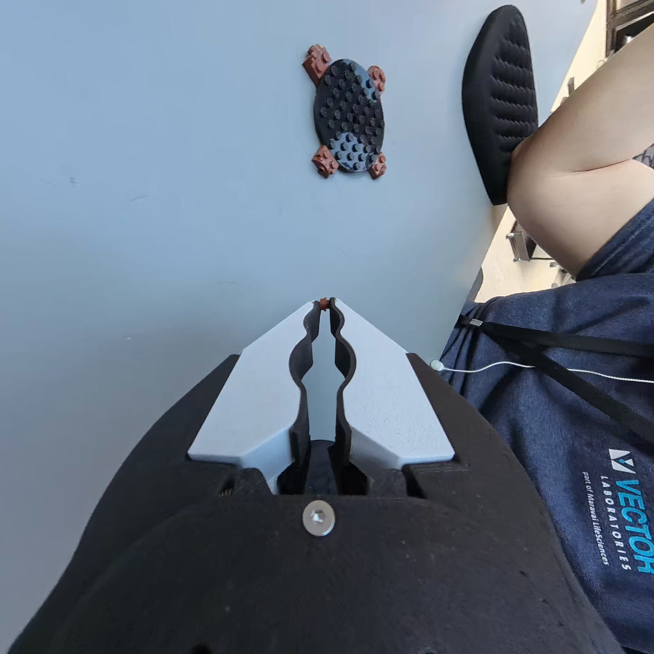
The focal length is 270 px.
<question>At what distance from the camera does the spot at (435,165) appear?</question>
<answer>0.268 meters, roughly.</answer>
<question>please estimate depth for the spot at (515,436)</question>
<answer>Close to 0.301 meters.</answer>
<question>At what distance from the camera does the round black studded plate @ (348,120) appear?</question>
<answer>Roughly 0.186 meters from the viewpoint.</answer>
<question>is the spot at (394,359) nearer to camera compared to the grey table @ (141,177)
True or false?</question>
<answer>true</answer>
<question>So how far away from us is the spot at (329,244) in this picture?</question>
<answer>Maybe 0.207 meters.</answer>
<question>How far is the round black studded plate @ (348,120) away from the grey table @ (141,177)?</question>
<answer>0.136 meters or so.</answer>
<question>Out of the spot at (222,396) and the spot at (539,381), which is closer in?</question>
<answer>The spot at (222,396), I think.</answer>
